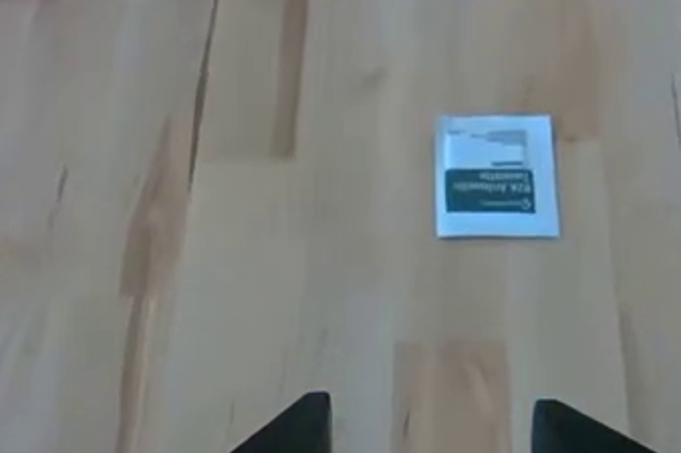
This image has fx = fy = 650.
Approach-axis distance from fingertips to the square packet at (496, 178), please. The along-axis distance from the fingertips to the square packet at (496, 178) works out to 178 millimetres.
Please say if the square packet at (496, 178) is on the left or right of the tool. With the gripper as reference, the square packet at (496, 178) sits to the right.
